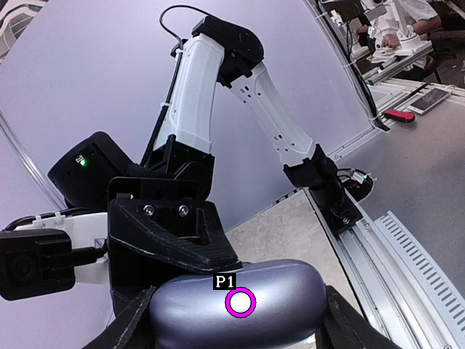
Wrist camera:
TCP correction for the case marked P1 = 0cm to the right, 2cm up.
